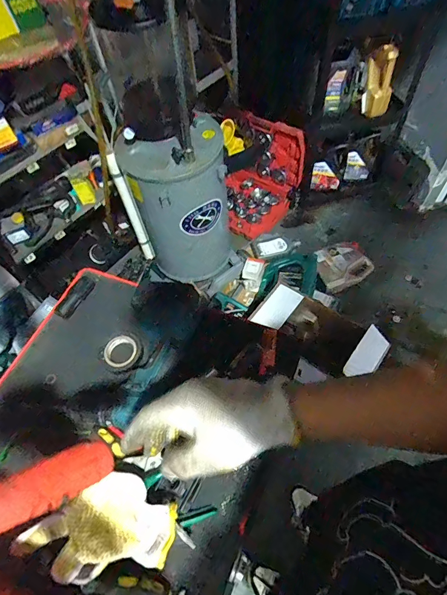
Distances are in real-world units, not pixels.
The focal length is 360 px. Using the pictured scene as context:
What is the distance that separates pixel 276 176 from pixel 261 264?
2.240 ft

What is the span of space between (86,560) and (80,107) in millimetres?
1179

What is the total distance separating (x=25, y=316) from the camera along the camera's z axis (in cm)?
166.4

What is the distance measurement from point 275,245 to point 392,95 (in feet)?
2.966

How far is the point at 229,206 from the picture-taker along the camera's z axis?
199.5cm

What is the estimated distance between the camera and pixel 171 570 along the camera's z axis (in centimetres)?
45.8

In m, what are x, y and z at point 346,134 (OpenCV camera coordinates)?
(0.626, -0.833, 1.837)

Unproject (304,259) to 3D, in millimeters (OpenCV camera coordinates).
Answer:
(382, -179, 1701)

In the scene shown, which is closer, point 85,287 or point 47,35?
point 85,287

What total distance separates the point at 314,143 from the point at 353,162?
0.909 feet

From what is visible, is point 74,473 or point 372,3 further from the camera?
point 372,3

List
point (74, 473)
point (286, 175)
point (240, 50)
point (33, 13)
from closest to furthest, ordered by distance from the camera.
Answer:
point (74, 473)
point (33, 13)
point (240, 50)
point (286, 175)

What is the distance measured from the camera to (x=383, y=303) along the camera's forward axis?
1.687 meters

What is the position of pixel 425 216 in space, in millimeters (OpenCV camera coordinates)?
(1171, -472, 2087)

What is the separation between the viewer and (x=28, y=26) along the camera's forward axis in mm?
1198

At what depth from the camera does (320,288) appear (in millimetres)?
1675

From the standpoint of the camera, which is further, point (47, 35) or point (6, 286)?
point (6, 286)

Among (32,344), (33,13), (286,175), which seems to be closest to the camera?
(32,344)

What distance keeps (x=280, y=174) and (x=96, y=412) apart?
5.939ft

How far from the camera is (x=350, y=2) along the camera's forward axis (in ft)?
4.167

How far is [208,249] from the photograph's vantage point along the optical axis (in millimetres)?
1705

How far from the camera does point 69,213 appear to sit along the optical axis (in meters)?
1.606

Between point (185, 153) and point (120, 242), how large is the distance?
0.829 meters
